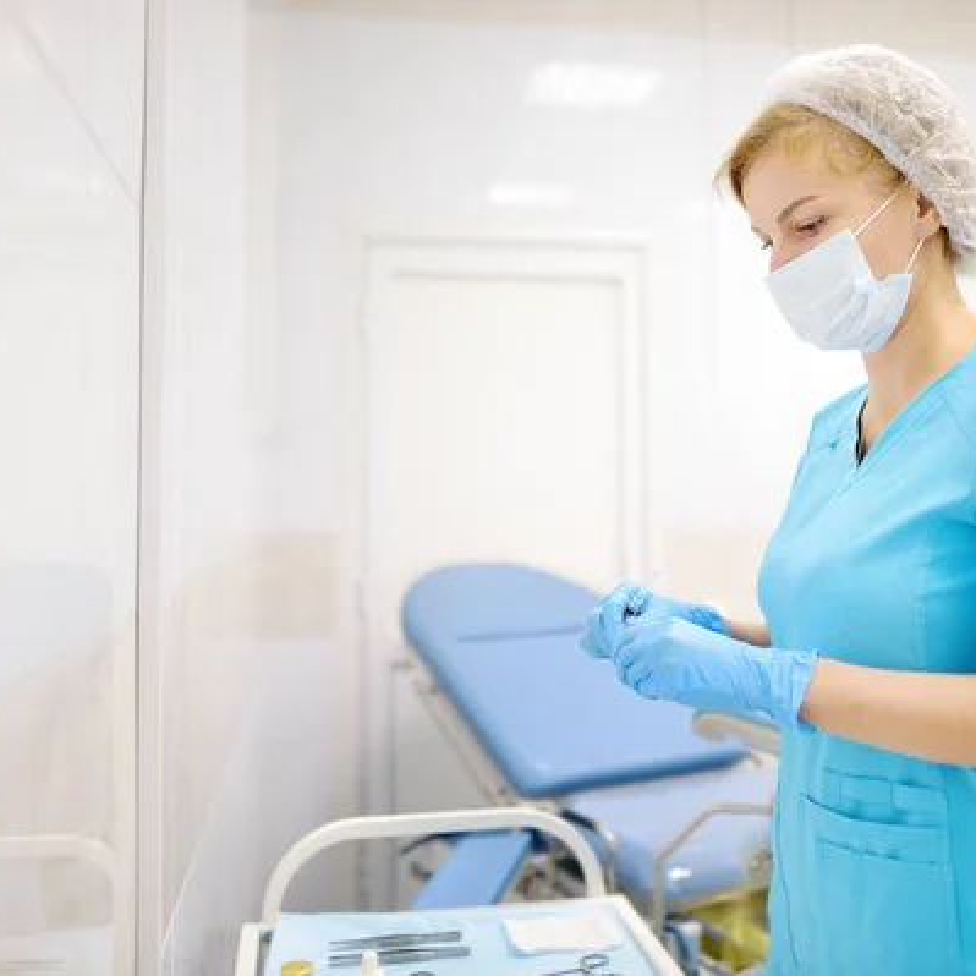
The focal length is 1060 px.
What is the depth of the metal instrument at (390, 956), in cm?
125.5
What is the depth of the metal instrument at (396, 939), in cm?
129.9
